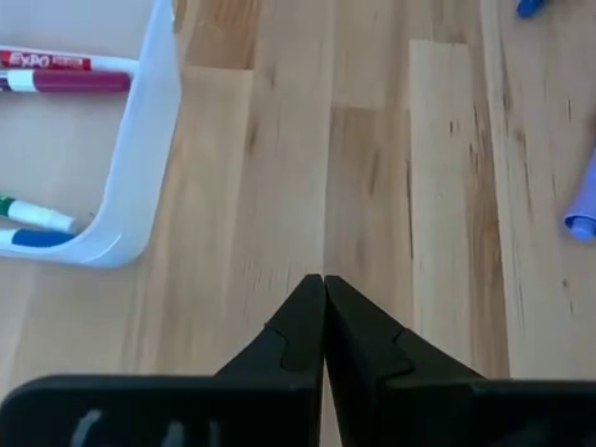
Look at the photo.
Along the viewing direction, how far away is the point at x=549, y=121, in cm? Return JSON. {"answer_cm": 22.3}
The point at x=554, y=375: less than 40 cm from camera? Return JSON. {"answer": true}
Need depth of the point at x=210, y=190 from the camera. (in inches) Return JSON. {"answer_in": 8.0}
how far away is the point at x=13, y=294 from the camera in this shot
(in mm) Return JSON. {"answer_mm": 183}
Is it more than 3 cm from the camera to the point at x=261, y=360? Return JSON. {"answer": true}
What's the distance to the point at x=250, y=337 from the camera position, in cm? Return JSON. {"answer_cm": 18.2}
